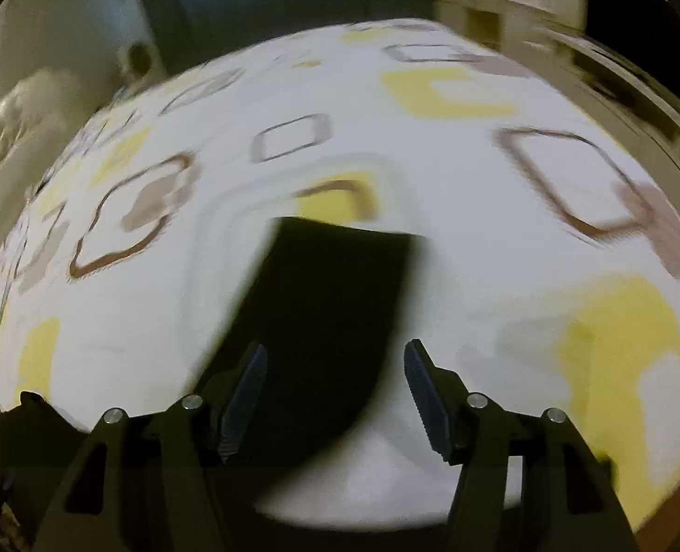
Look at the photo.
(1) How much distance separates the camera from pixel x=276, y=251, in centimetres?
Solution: 26.3 cm.
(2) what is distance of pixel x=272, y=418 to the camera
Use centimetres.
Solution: 18.3 cm.
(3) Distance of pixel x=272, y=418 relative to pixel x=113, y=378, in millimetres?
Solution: 186 mm.
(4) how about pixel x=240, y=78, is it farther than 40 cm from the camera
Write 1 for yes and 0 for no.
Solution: 1
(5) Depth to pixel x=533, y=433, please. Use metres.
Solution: 0.060 m.
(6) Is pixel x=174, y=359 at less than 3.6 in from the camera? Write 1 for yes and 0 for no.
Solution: 0
